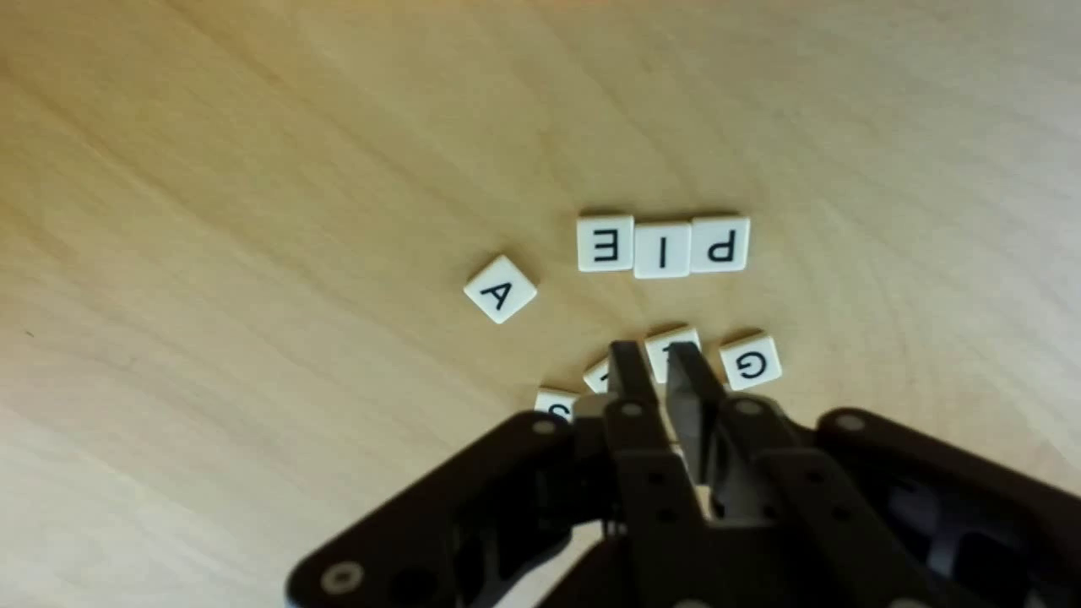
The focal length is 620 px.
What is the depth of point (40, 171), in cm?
20.2
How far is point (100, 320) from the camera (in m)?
0.226
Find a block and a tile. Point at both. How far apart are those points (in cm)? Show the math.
Block: pixel (501, 290), depth ≈ 21.4 cm
Tile: pixel (719, 233), depth ≈ 20.3 cm
Difference across the image ≈ 7.4 cm
Depth difference = 21.4 - 20.3 = 1.1 cm
Straight-line distance = √(difference across the image² + depth difference²) = √(7.4² + 1.1²) = 7.5 cm
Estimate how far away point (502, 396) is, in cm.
23.7
